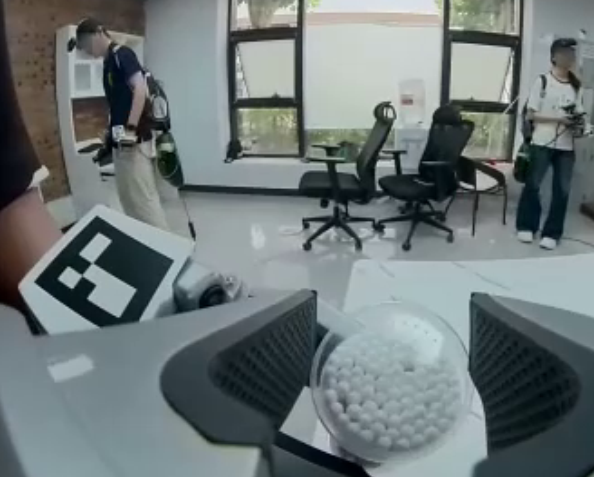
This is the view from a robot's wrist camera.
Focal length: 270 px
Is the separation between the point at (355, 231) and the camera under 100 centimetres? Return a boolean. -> False
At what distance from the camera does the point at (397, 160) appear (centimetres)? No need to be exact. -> It's about 223 centimetres away.
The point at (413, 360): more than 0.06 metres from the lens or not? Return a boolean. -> True
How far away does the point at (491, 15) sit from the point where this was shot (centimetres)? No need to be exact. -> Estimated at 180 centimetres.
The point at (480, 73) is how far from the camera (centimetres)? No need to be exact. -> It's 220 centimetres away.
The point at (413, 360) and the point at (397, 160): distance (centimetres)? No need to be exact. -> ~238 centimetres
